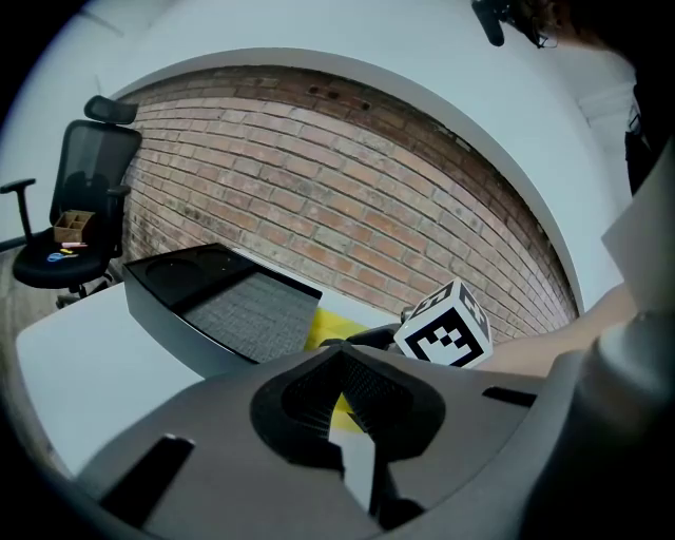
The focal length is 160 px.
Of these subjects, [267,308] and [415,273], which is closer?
[267,308]

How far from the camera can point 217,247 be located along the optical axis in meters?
0.274

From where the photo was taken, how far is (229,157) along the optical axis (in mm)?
436

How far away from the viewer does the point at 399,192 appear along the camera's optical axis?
46.4 centimetres

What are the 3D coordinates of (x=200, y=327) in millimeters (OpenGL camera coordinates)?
(-146, -62, -132)

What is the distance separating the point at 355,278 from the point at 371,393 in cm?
47.2

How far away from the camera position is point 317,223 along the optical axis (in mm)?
495

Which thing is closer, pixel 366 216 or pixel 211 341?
pixel 211 341

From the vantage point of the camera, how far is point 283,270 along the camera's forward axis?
1.715 feet

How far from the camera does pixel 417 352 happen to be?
12.1 cm

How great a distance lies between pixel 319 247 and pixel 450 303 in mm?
443

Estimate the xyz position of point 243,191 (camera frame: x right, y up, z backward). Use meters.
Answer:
(-0.331, 0.270, -0.470)

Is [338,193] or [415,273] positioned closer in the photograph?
[338,193]

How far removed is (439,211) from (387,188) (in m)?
0.197

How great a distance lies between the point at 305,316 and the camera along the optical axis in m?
0.243

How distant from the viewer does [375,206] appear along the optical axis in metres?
0.478

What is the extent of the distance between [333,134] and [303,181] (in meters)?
0.187

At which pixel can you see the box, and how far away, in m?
(215,307), 0.167 m
